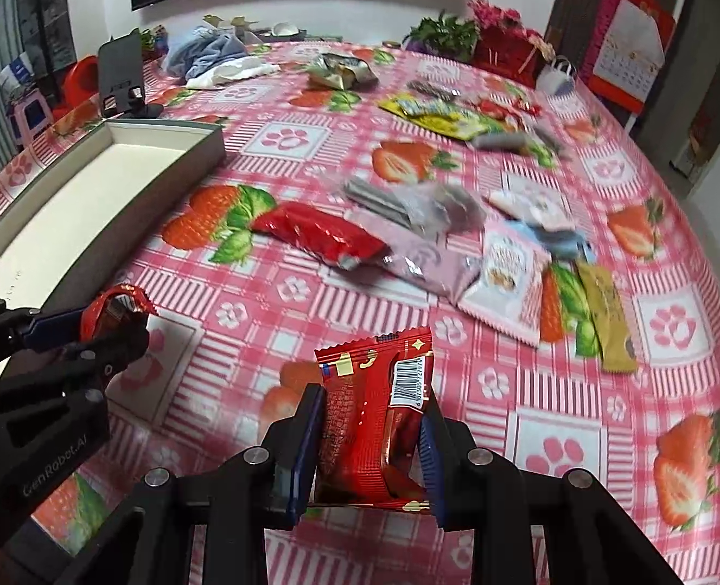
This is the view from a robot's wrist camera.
Find the depth of the point at (369, 90). Report lengths in centimetres. Reply in plain English.
Relative to the camera, the point at (369, 90) sits at a depth of 40.3 centimetres.
Please report the distance between the lens and the tray at (171, 153). Report lengths in centimetres. Reply in plain English.
Along the camera's viewing axis, the tray at (171, 153) is 28.7 centimetres out.
Let me know the depth of the point at (251, 63). Report lengths in centimetres. Reply in plain English.
The point at (251, 63) has a depth from the camera of 43.6 centimetres.
Between the point at (374, 291) and the tray at (171, 153), how far is it (centimetres)? Reply in plain English.
The 3D distance between the tray at (171, 153) and the point at (374, 291) comes to 26.4 centimetres.
camera to the point at (647, 348) distance pls
Report lengths in centimetres. Reply in plain English.
In this image, the depth of the point at (647, 348) is roughly 18.9 centimetres.
